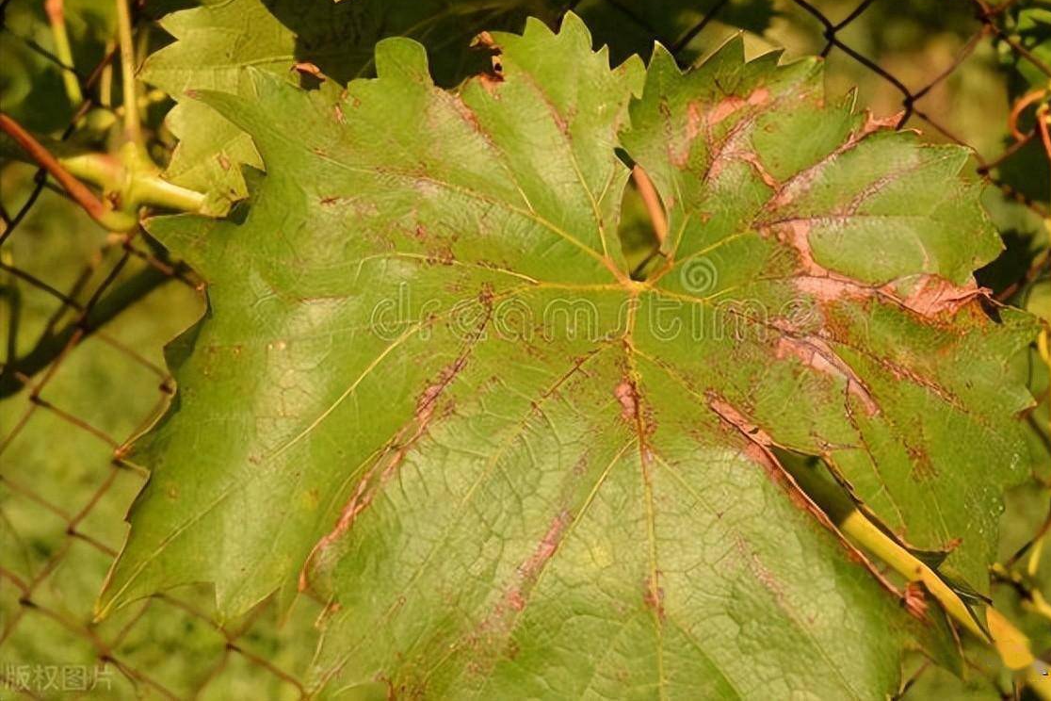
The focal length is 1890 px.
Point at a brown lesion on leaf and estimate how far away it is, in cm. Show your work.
Position in the image: (392, 453)
Edges: (298, 590), (489, 289)
Apparent span = √((489 − 298)² + (590 − 289)²) = 356 px
True span ≈ 5.2 cm
Distance from the camera = focal length × true span / apparent span = 1890 × 5.2 / 356 = 27.6 cm
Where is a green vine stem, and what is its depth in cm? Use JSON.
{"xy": [63, 46], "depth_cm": 40.5}
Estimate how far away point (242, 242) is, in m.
0.28
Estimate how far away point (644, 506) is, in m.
0.27
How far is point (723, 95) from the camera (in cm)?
29.3
